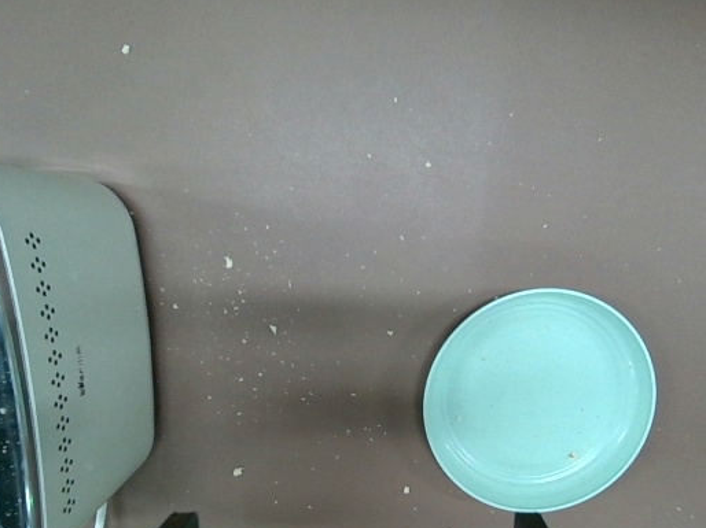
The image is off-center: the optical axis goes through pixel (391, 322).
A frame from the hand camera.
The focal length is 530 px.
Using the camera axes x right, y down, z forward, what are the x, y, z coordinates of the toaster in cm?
(-19.1, 1.9, 29.5)
